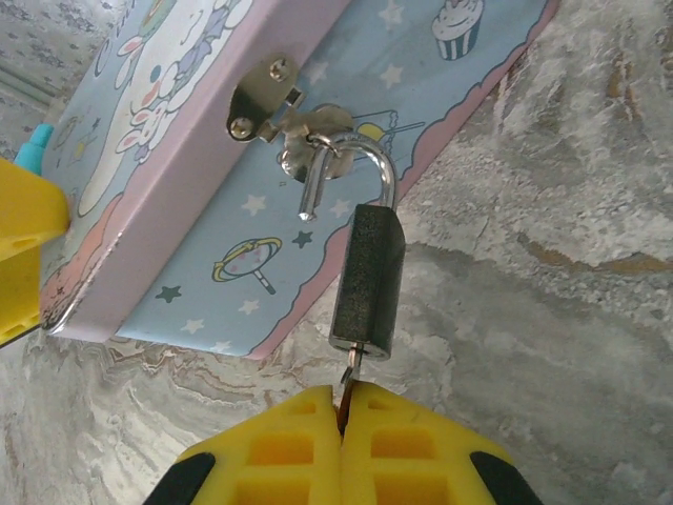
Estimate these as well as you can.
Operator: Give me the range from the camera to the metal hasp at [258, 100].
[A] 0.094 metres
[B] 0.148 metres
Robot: A
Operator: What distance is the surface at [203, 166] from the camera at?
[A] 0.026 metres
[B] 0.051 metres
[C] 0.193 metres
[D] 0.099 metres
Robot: D
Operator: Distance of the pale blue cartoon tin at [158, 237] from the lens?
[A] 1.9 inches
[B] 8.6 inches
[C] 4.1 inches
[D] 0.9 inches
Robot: C
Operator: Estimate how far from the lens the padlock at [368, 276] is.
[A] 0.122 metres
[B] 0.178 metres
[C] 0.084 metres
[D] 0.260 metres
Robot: C
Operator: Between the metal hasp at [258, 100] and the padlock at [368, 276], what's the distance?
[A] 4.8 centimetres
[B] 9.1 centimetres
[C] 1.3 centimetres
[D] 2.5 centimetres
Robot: A
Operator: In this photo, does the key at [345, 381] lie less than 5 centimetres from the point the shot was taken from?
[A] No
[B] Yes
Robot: A
